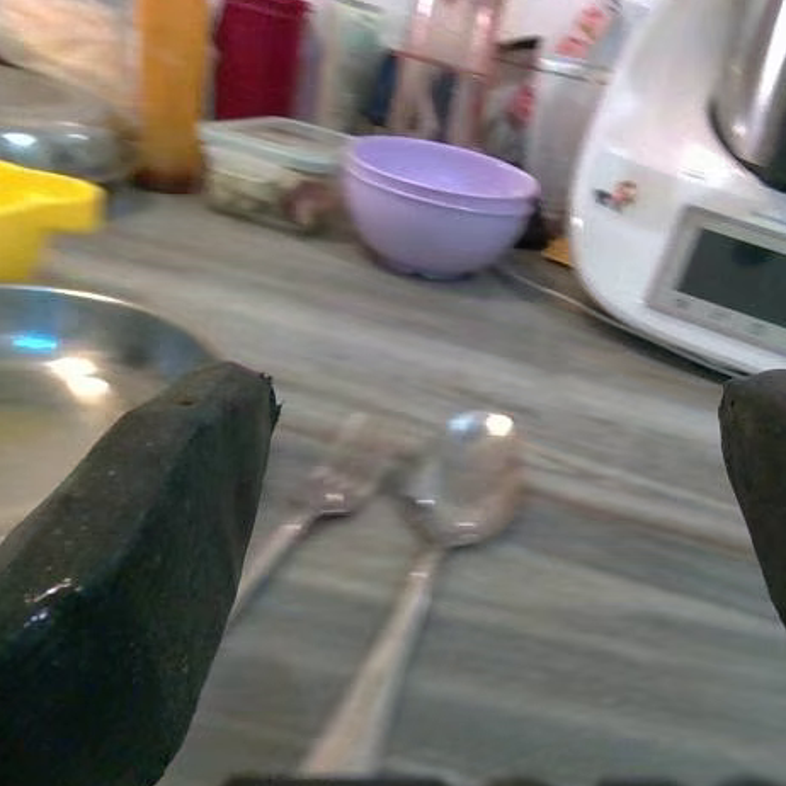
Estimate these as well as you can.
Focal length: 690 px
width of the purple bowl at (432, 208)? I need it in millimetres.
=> 130 mm
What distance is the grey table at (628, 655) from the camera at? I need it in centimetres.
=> About 21.5 cm from the camera.
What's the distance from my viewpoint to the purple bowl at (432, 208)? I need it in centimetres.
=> Close to 45.5 cm.
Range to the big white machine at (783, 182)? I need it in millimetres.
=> Maybe 471 mm.
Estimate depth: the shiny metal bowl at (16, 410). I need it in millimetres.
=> 238 mm from the camera.
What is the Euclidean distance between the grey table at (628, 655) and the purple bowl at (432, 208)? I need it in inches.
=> 12.5 in or so.
